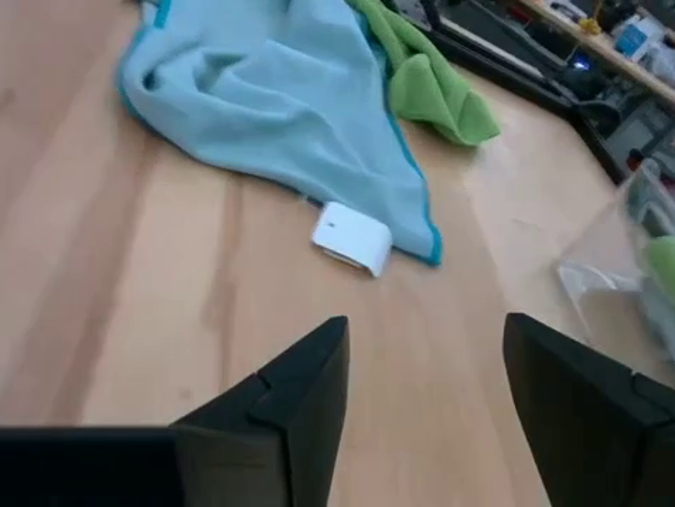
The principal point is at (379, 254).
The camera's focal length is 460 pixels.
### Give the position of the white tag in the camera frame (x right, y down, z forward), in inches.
[-0.7, -0.4, 10.7]

